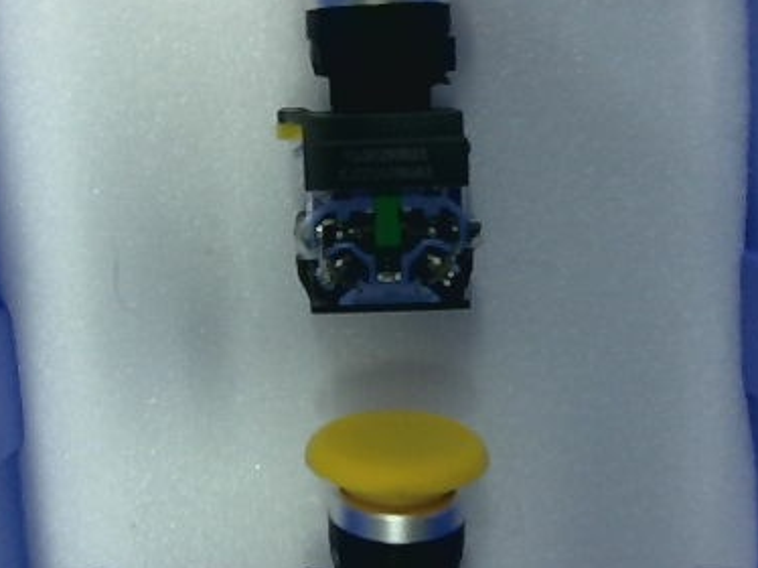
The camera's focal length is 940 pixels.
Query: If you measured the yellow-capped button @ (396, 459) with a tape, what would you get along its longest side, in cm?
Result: 3.9 cm.
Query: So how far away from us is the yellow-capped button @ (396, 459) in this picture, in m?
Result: 0.197 m.
